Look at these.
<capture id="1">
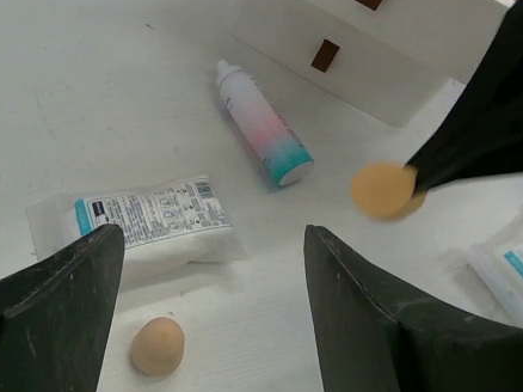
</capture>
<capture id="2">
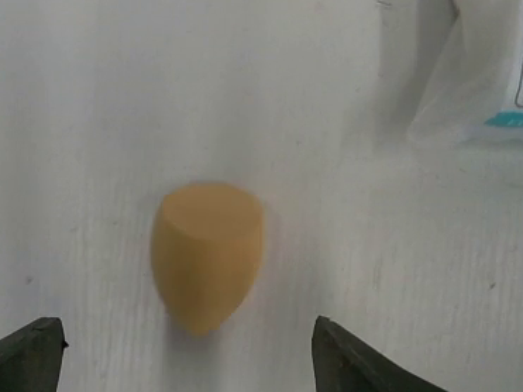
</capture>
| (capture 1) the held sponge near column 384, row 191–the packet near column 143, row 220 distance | 18.5 cm. |
